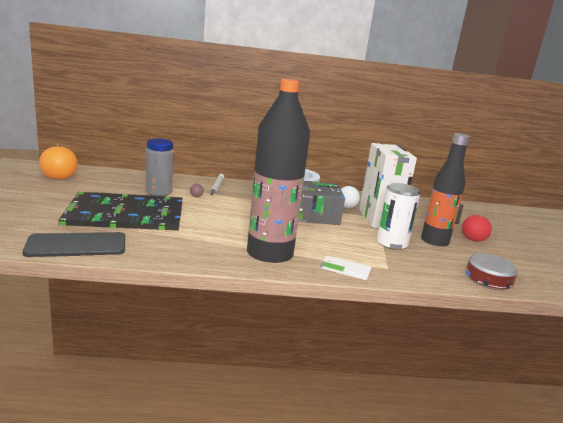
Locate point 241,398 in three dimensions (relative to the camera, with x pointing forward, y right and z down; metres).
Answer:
(1.644, -0.135, 0.633)

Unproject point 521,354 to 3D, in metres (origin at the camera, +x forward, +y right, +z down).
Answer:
(1.830, 0.904, 0.540)

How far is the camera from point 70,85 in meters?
1.395

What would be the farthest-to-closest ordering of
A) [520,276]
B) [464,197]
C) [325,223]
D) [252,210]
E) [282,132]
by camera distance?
[464,197], [325,223], [520,276], [252,210], [282,132]

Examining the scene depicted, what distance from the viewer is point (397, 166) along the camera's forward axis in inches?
40.10

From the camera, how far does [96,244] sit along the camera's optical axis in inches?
32.95

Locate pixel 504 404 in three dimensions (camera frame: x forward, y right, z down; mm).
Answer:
(1764, 813, 700)

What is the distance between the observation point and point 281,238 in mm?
849

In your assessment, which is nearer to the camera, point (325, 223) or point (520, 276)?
point (520, 276)

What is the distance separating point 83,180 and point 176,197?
248mm

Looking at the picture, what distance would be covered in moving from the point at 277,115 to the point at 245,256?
0.854 feet

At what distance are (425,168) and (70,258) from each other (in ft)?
3.640

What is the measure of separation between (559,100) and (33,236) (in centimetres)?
147.2

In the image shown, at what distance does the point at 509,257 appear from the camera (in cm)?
100.5

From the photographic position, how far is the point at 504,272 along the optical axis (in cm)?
85.6

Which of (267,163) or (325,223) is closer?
(267,163)

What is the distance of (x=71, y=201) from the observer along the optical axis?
982mm

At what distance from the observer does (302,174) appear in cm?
82.5

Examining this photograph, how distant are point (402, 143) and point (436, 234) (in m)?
0.557

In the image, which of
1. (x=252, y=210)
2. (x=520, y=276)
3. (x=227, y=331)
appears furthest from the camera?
(x=227, y=331)

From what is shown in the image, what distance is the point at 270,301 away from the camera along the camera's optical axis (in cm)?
169.5

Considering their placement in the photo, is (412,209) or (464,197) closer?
(412,209)

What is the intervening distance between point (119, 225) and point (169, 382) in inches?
37.22
